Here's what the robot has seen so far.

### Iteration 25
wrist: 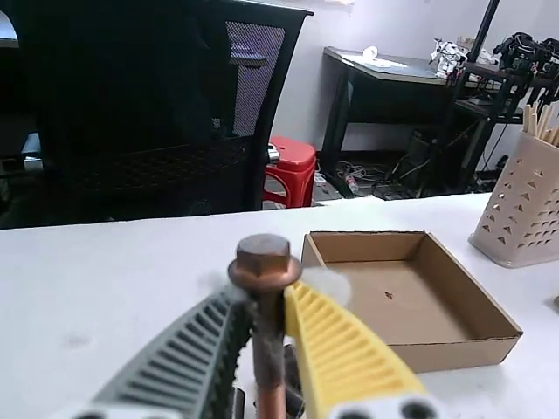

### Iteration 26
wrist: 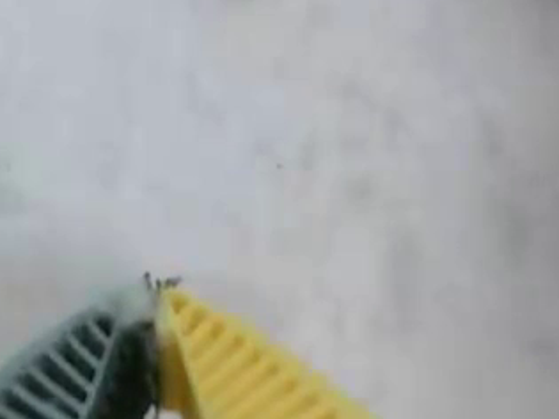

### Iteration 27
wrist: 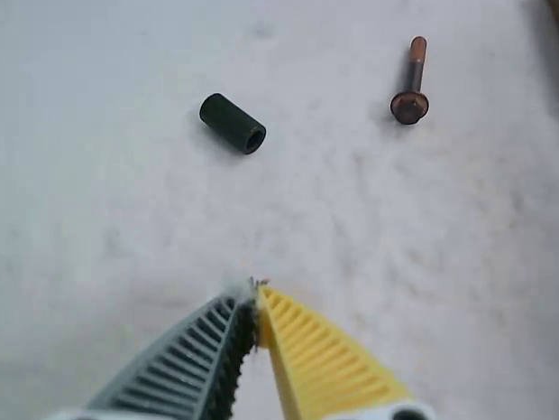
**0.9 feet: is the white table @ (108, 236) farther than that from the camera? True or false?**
false

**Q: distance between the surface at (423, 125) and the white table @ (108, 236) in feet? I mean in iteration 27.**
0.6 feet

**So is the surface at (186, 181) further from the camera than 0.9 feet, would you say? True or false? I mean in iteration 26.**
false

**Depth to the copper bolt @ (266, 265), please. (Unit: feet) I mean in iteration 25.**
0.4 feet

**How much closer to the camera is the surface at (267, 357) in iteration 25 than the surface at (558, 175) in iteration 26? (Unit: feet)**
0.2 feet

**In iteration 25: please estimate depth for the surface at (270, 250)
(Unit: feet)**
0.4 feet

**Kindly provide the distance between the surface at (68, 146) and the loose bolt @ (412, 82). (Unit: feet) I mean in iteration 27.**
0.7 feet

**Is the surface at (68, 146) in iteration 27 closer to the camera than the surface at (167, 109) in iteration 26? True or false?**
false

